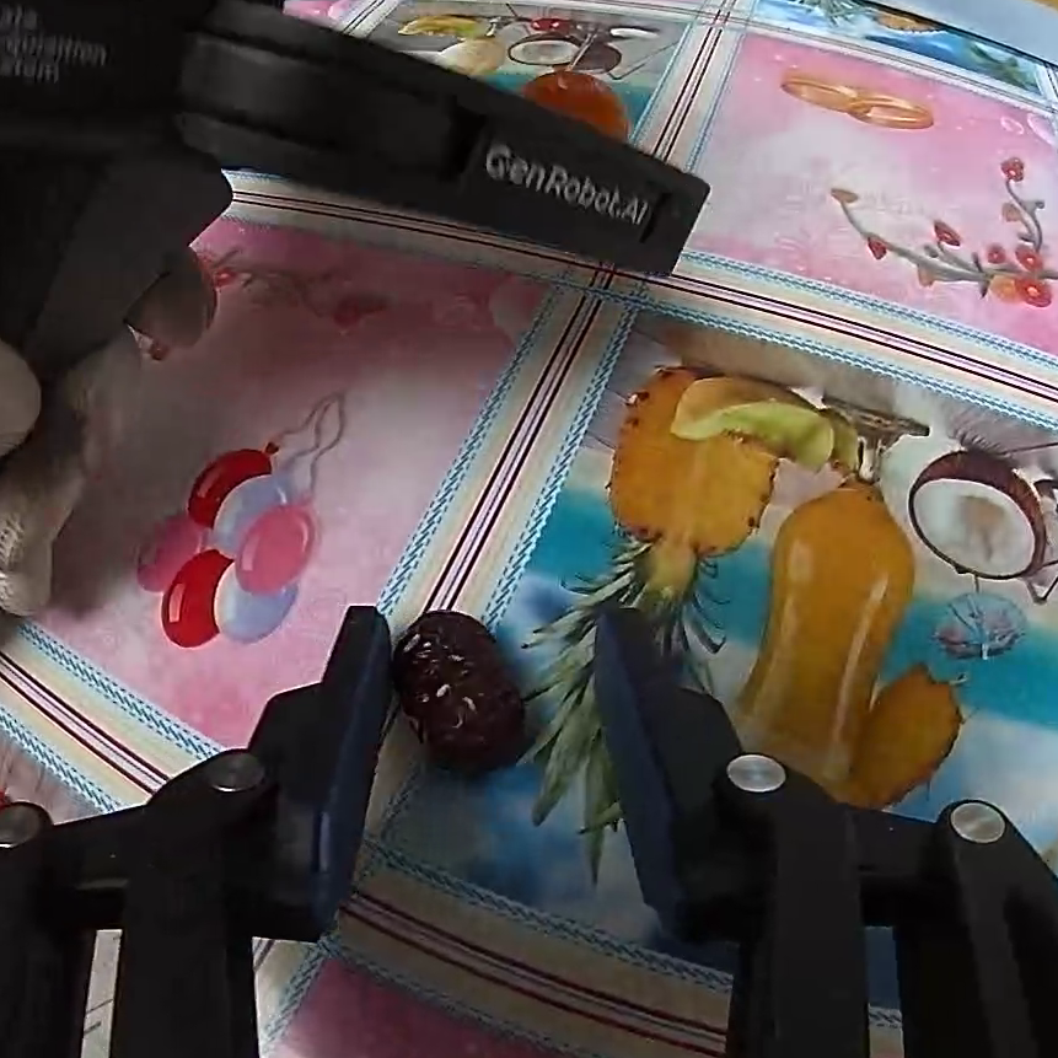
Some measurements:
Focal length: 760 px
> Would the dark red date at pixel (456, 693) make it through a 9.4 mm-wide passage?
no
